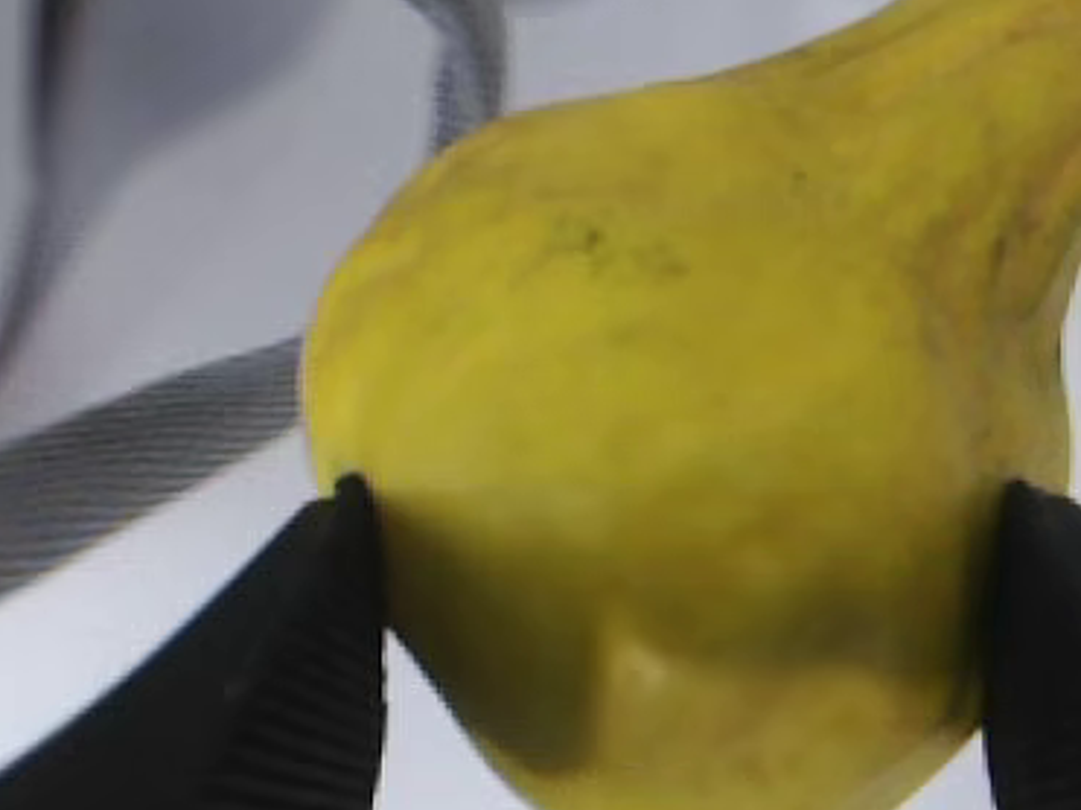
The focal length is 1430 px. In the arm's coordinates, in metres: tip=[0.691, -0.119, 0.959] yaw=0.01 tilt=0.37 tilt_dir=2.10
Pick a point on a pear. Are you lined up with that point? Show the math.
Pear: pixel (718, 403)
Where the gripper would land: (683, 591)
Offset right in the picture ≈ 0.004 m
Offset up in the picture ≈ 0.018 m
Picture right, in the arm's axes = (cos(yaw), sin(yaw)) = (cos(0.01), sin(0.01)) = (1.000, 0.010)
Picture up, in the arm's axes = (-sin(yaw), cos(yaw)) = (-0.010, 1.000)
Move = offset right * picture right + offset up * picture up = 0.004 * (1.000, 0.010) + 0.018 * (-0.010, 1.000) = (0.004, 0.018) m
New position = tip + move = (0.691, -0.119) + (0.004, 0.018) = (0.695, -0.101) m
Distance to move = sqrt(0.004^2 + 0.018^2) = 0.018 m
Lined up (within 0.02 m)? 0.018 < 0.02, so yes
